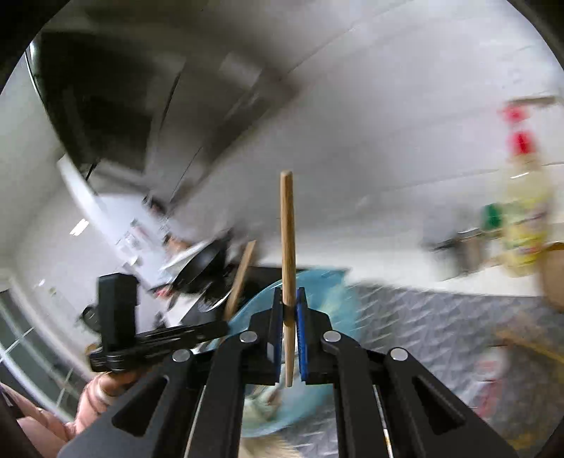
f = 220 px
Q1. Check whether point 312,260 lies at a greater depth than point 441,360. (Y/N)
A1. Y

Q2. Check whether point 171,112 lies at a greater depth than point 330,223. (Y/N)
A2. N

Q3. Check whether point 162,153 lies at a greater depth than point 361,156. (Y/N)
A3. Y

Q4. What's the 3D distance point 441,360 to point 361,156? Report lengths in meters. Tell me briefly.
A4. About 0.387 meters.

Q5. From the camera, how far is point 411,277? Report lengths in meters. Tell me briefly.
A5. 0.370 meters, roughly.

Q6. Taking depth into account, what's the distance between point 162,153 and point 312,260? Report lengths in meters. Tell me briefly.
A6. Best guess: 0.626 meters.

